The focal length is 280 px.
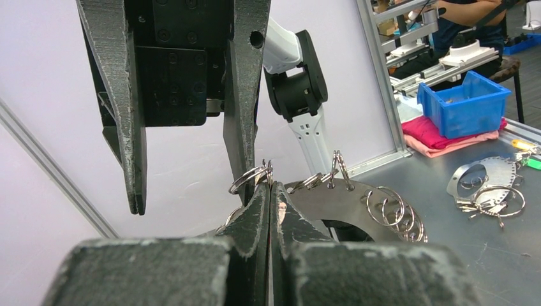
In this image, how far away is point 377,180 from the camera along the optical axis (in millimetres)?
801

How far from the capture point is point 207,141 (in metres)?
0.851

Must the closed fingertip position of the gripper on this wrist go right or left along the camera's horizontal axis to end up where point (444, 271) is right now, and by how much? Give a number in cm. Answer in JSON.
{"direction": "right", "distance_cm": 2.2}

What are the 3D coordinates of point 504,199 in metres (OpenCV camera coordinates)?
(0.474, 0.093, 0.562)

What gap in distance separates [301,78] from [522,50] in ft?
12.574

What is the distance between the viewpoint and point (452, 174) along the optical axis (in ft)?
2.272

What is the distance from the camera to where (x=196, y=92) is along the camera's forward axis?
0.173 m

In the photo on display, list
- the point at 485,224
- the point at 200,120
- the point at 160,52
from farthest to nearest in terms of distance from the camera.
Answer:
the point at 485,224
the point at 200,120
the point at 160,52

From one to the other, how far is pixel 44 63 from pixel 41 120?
0.552 feet

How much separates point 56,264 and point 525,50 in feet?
13.921

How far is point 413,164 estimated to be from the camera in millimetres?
792

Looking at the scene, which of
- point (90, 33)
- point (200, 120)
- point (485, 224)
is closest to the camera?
point (90, 33)

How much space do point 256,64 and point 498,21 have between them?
5.113ft

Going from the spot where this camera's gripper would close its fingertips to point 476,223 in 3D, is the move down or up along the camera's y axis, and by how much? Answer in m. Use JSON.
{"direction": "down", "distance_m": 0.121}

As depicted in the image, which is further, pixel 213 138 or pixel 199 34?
pixel 213 138

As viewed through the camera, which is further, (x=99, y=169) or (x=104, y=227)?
(x=104, y=227)

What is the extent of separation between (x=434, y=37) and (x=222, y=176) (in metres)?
1.317

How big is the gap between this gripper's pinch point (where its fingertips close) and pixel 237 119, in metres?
0.042

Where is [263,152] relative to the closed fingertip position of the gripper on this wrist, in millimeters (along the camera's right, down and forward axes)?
(-35, -23, 723)

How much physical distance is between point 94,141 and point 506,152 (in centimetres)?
113.7

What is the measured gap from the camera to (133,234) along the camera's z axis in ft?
3.190

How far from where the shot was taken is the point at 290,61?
0.440 metres

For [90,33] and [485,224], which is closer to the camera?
[90,33]

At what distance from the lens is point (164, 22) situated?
14.8 cm

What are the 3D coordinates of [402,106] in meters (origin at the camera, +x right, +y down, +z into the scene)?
(0.531, -0.196, 1.141)

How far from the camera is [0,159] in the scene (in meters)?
0.734

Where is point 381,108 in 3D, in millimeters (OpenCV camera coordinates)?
(321, -137, 832)
